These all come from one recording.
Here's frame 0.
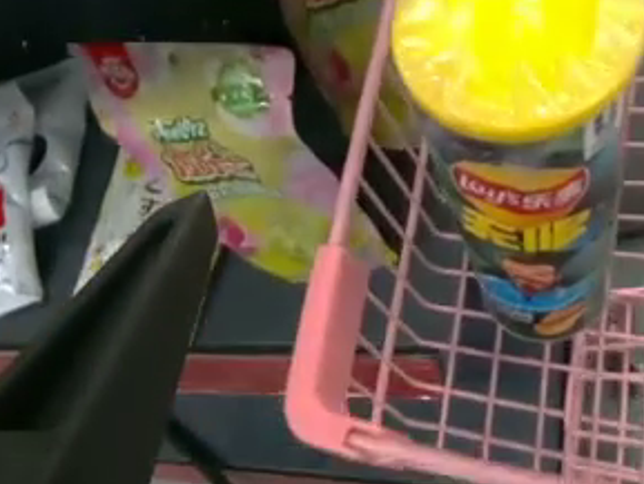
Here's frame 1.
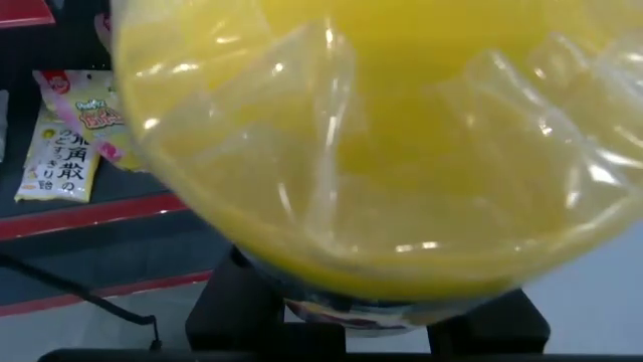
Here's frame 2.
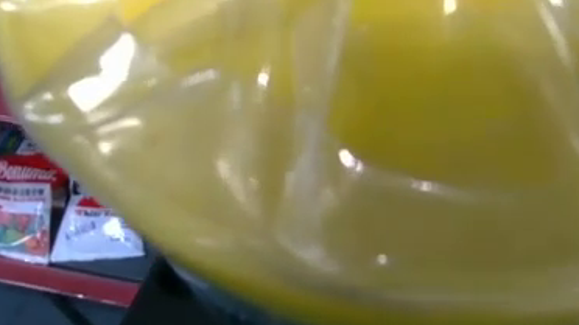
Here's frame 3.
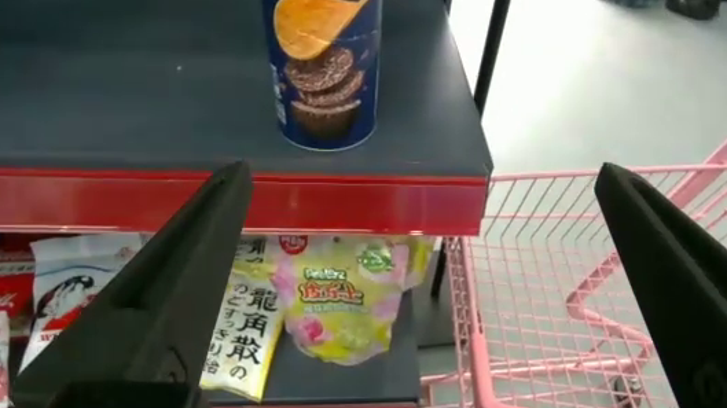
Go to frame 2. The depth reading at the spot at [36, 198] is 77.0 cm.
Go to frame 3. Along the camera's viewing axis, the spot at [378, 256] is 51.6 cm out.
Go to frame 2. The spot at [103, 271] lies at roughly 74.5 cm from the camera.
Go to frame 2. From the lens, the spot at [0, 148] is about 83.3 cm away.
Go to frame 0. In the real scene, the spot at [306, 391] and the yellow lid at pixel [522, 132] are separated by 13.2 cm, point to point.
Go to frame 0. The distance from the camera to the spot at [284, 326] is 54.7 cm.
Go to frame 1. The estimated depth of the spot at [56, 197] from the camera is 60.3 cm.
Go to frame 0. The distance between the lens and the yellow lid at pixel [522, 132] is 18.1 cm.
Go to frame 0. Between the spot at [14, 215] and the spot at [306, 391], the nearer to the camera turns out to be the spot at [306, 391].
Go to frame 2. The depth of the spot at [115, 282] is 74.2 cm.
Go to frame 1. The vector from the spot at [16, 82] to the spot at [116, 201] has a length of 34.9 cm.
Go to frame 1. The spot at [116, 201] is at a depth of 61.6 cm.
